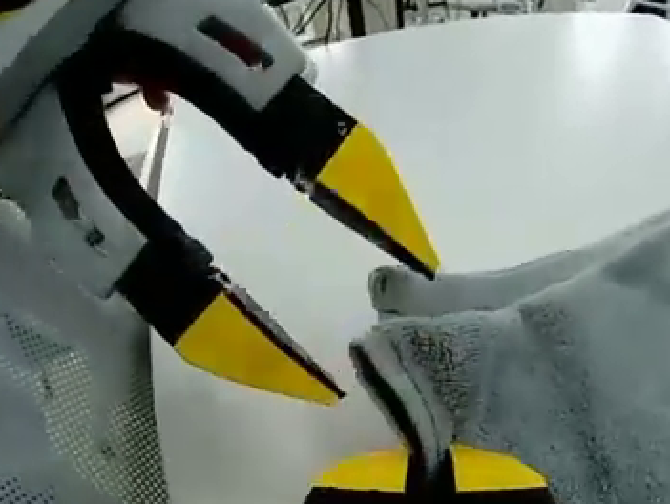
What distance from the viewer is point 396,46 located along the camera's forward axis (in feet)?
1.816

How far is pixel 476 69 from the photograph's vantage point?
0.432 metres

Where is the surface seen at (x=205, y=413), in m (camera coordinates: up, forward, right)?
(-0.079, 0.185, -0.068)

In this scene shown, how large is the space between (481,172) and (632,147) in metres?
0.145

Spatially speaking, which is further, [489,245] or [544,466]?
[489,245]

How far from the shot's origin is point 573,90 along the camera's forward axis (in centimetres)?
35.9

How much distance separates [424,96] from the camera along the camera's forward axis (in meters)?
0.393

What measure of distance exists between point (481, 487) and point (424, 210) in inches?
7.87

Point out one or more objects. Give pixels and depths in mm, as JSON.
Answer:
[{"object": "folded towel", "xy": [667, 377], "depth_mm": 121}, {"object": "bench", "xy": [552, 109], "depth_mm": 331}]

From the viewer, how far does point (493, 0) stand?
242.6cm

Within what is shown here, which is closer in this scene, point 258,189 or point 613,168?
point 613,168

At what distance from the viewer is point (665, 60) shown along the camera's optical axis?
1.386 feet

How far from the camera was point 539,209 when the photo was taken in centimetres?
23.4

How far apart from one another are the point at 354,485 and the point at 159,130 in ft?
2.002

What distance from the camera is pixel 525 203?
0.240 meters

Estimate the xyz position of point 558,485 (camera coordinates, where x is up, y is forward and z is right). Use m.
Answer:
(-0.086, 0.112, 0.077)

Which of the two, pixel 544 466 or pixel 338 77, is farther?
pixel 338 77

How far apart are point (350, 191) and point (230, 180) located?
0.258 meters
